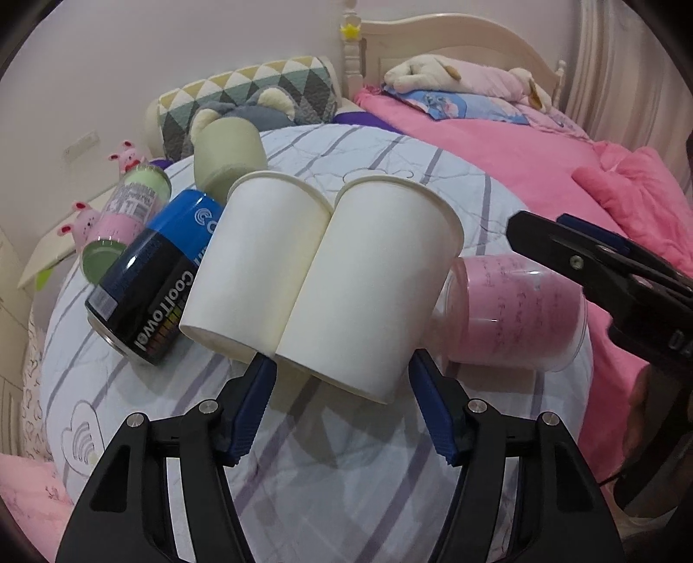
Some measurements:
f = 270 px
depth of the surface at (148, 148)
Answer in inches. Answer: 28 inches.
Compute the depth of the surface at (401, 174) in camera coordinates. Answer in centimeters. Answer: 26 centimeters.
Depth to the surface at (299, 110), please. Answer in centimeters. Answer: 75 centimeters.
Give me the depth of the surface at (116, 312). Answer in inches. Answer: 4 inches.
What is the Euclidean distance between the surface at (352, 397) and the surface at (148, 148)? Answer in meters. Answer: 1.12 meters.
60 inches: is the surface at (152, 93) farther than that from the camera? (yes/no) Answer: No.
